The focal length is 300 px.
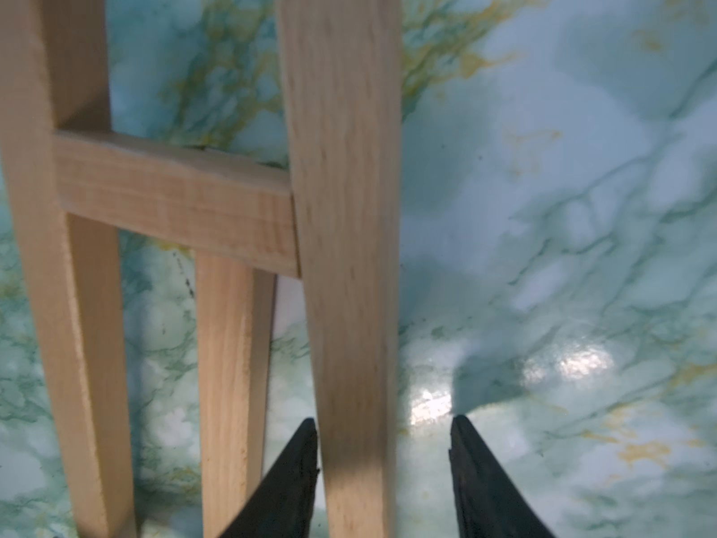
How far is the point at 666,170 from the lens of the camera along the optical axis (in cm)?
6.8

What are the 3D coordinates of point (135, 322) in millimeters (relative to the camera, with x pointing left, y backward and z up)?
(91, -128, -20)

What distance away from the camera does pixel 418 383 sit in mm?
102

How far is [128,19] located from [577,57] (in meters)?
0.124

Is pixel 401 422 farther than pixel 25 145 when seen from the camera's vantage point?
Yes

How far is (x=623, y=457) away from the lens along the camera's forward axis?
91 mm

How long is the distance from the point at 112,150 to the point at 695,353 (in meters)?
0.157

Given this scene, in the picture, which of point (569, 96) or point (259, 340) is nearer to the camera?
point (569, 96)

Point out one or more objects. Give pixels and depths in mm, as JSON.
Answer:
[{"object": "crossbar", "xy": [175, 209], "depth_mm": 72}]

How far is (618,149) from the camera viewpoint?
2.72 inches

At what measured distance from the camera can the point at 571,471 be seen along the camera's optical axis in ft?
0.318

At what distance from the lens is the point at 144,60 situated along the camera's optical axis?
0.094 metres

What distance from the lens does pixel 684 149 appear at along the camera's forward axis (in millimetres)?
66

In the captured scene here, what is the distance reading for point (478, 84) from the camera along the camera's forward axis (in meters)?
0.073

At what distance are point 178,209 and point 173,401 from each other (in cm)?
10.1

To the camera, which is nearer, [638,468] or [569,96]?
[569,96]

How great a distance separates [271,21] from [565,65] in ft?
0.250

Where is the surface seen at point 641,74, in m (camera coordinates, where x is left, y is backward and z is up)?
(-0.065, -0.064, 0.042)
